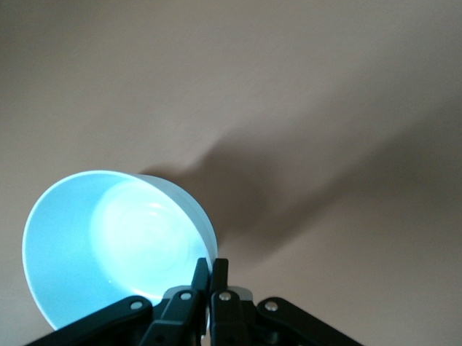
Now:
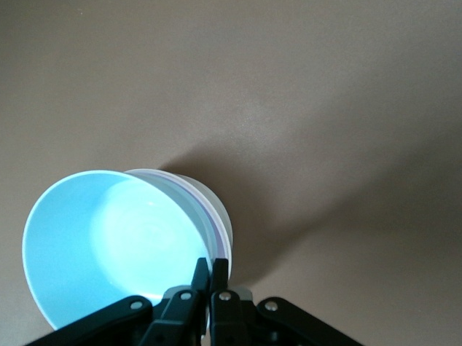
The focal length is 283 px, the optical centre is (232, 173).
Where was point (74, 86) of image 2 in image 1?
[68, 115]
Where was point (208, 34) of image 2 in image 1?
[177, 82]
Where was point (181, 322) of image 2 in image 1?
on the gripper
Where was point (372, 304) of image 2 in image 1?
[299, 286]
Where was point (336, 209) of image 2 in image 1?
[273, 217]
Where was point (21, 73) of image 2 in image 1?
[20, 101]
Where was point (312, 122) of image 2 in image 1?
[255, 152]
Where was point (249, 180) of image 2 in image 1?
[209, 194]
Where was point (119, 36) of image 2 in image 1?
[105, 77]
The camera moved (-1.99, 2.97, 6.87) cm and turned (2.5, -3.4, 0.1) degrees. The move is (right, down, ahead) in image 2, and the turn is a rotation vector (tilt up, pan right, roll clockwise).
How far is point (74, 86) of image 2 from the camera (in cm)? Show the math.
Match in image 1: (68, 115)
Lens distortion: small
Corrected for the turn = (68, 115) rotated by (-2.5, 3.4, -0.1) degrees = (91, 130)
Shift in y = 130 - 86 = 44 px
Pixels from centre = 130 - 173 = -43 px
Depth = (focal length * move down - pixels from centre * move ahead) / shift = (283 * 2.97 - (-43) * 6.87) / 44 = (840.51 - (-295.41)) / 44 = 1135.92 / 44 = 25.8 cm
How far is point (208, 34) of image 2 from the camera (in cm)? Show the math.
Match in image 1: (177, 82)
Lens distortion: small
Corrected for the turn = (177, 82) rotated by (-2.5, 3.4, -0.1) degrees = (195, 96)
Shift in y = 96 - 34 = 62 px
Pixels from centre = 96 - 173 = -77 px
Depth = (focal length * move down - pixels from centre * move ahead) / shift = (283 * 2.97 - (-77) * 6.87) / 62 = (840.51 - (-528.99)) / 62 = 1369.5 / 62 = 22.1 cm
